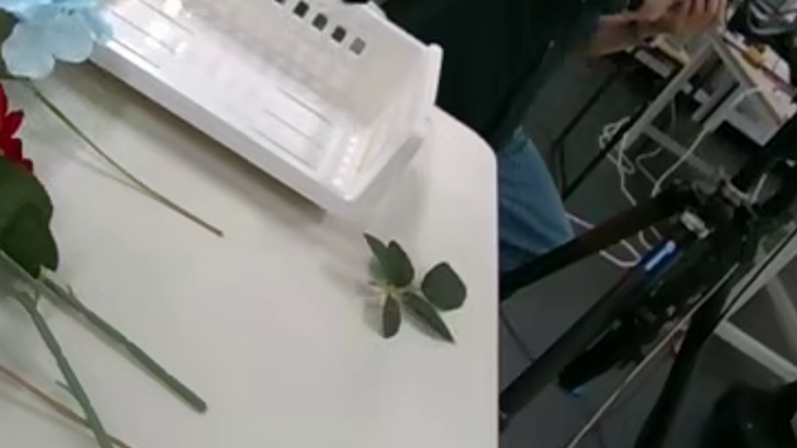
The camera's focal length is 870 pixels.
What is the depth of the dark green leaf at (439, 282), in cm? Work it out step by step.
Real span ~ 4.3 cm
Edge pixels: (428, 271), (461, 304)
Span in pixels = sqrt((461 - 428)**2 + (304 - 271)**2) = 47 px
Depth = focal length * real span / span in pixels = 870 * 4.3 / 47 = 79.6 cm
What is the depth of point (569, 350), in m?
1.338
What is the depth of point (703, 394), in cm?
258.2
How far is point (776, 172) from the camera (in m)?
1.246
